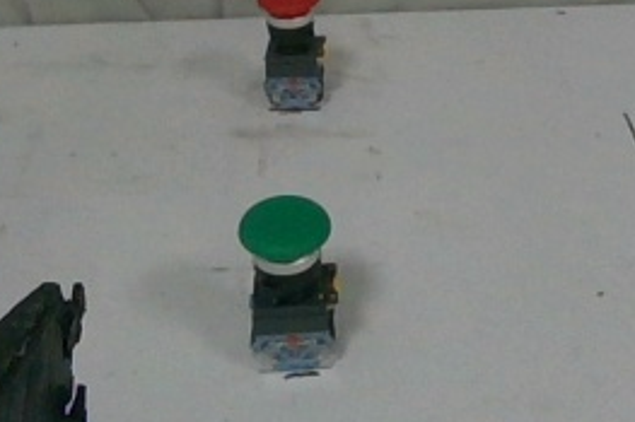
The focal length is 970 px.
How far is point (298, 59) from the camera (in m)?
0.587
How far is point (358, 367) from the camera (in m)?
0.431
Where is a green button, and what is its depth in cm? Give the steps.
Position in the image: (283, 230)
Edges: (240, 230), (329, 230)
Size in the image = 329 − 240 = 89 px
Actual size ≈ 3.7 cm
Distance from the camera = focal length × actual size / size in the image = 970 × 3.7 / 89 = 40.3 cm
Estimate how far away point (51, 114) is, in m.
0.615
